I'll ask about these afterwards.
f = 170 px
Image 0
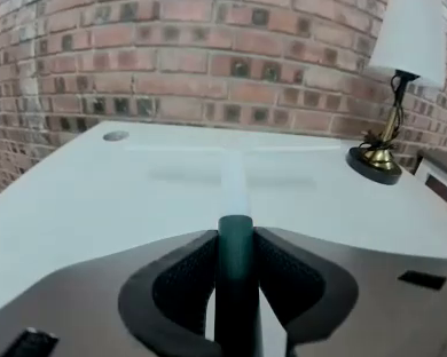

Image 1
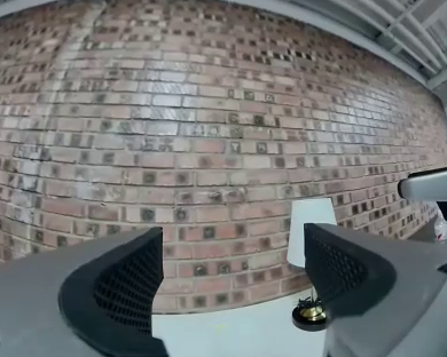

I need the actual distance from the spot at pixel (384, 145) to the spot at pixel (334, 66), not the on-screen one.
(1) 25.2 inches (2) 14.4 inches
1
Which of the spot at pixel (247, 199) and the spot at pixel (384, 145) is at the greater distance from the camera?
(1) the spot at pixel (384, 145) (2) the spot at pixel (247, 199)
1
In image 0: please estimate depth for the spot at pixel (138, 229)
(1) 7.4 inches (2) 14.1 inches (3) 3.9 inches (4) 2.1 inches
1
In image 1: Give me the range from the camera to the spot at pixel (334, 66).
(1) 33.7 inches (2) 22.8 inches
1
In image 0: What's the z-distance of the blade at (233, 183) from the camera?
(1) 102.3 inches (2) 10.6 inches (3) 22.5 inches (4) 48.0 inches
2
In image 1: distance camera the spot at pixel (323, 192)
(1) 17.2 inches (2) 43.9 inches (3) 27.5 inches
3
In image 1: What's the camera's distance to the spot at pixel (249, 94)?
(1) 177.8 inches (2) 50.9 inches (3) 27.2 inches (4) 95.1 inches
3
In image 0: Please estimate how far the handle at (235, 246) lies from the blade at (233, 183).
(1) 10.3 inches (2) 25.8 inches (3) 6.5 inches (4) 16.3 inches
3
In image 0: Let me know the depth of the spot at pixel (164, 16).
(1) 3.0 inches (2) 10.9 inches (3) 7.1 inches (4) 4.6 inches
2
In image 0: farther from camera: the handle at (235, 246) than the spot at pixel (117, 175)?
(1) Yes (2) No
2
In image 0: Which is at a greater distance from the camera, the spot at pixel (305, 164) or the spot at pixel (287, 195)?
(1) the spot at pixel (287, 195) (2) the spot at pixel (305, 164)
2
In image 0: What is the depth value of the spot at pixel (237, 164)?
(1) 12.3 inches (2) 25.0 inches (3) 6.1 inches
1
